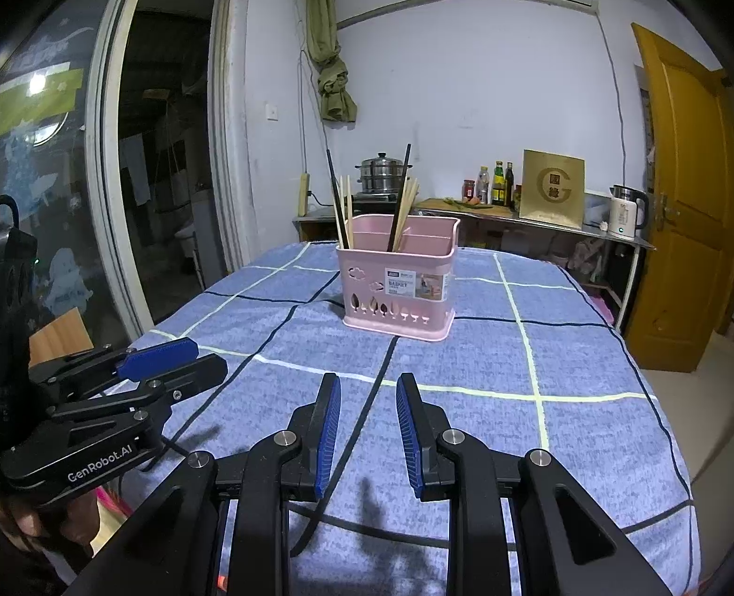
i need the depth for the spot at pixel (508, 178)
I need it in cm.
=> Around 136.0 cm.
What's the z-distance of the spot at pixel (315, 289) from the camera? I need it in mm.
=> It's 519 mm away.
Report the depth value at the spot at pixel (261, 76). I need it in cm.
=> It's roughly 102.4 cm from the lens.
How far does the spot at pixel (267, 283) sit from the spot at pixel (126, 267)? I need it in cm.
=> Around 70.0 cm, point to point.
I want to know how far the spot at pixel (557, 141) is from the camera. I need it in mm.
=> I'd estimate 1179 mm.
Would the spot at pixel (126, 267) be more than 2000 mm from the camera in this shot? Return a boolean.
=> false
